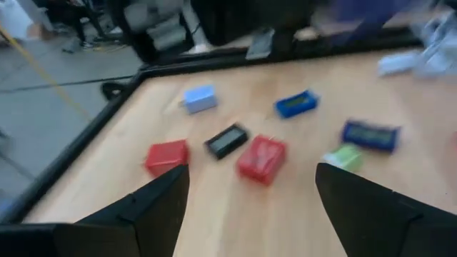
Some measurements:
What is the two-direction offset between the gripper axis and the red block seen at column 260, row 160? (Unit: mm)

right 27mm, down 77mm

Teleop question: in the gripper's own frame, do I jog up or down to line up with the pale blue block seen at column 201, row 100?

down

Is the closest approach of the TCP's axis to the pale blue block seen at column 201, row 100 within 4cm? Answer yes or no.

no

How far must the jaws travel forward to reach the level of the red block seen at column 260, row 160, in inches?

approximately 6.3in

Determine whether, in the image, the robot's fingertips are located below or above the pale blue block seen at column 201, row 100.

below

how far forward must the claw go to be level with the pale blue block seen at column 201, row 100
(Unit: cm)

approximately 33.1cm

